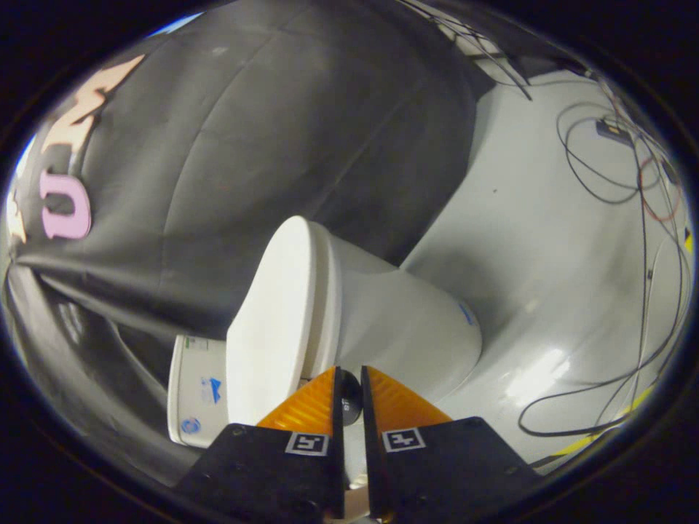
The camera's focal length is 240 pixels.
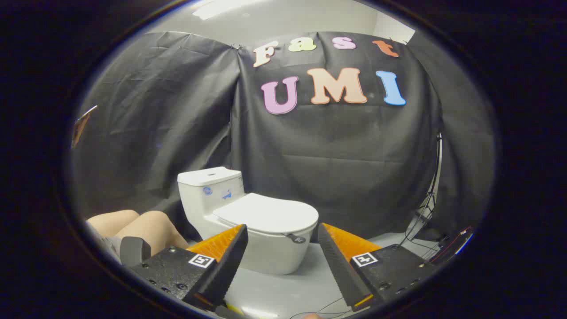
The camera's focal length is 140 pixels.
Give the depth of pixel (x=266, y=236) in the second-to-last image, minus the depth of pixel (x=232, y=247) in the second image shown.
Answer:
29.1 cm
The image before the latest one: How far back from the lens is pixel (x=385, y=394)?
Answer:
Roughly 9.4 cm
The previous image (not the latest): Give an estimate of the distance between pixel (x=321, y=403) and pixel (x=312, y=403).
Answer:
Roughly 0.4 cm
